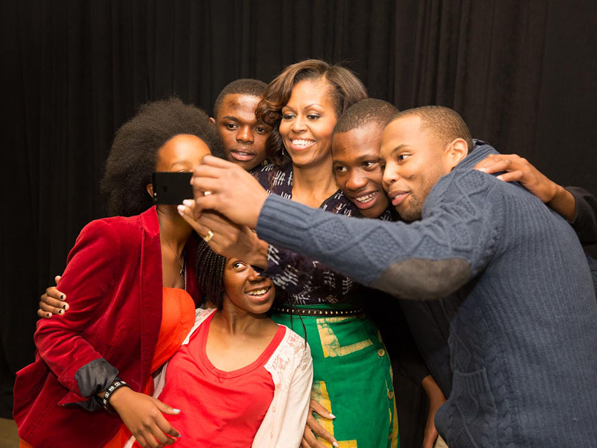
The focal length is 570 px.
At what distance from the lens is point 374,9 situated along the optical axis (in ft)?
9.17

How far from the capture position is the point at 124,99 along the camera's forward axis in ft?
12.6

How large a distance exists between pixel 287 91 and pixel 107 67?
7.71 ft

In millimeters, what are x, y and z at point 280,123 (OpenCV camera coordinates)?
(-62, -353, 2016)

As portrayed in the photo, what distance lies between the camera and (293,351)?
176 cm

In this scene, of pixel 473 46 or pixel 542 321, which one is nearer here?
pixel 542 321

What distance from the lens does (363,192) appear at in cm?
177

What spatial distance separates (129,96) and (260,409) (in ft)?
9.03

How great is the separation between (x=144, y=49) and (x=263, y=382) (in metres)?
2.74

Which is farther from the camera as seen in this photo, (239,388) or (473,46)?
(473,46)

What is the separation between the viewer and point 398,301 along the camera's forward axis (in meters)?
2.01

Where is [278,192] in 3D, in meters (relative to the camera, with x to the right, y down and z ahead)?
(-0.07, -0.11, 2.02)

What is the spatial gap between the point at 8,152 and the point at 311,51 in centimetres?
266

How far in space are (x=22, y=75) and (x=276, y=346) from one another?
351 centimetres

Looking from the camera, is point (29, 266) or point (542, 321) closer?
point (542, 321)

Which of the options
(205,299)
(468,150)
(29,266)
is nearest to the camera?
(468,150)

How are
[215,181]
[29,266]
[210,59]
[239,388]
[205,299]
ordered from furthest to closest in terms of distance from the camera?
[29,266] > [210,59] > [205,299] > [239,388] > [215,181]

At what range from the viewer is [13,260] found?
172 inches

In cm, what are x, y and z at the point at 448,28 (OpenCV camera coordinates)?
(67, -87, 252)

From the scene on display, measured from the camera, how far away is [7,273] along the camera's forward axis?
14.3 feet

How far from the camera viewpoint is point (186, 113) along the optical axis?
2113 millimetres

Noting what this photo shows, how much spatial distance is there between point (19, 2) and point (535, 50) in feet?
12.0

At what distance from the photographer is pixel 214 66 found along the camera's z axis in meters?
3.39
